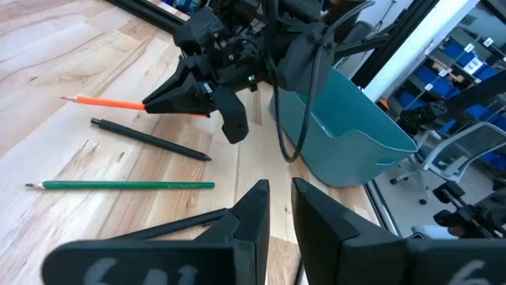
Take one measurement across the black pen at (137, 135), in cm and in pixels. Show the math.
True size: about 14.6 cm
Endpoints: (91, 120), (210, 159)
Size in the image = sqrt((210 - 91)^2 + (159 - 120)^2) = 125 px
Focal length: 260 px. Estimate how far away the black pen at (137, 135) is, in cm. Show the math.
Distance = focal length * true size / size in the image = 260 * 14.6 / 125 = 30.4 cm
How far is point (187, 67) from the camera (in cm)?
32.3
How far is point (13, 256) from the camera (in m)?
0.177
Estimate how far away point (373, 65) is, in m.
0.634
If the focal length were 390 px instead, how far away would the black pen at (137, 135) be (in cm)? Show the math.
Distance = focal length * true size / size in the image = 390 * 14.6 / 125 = 45.6 cm
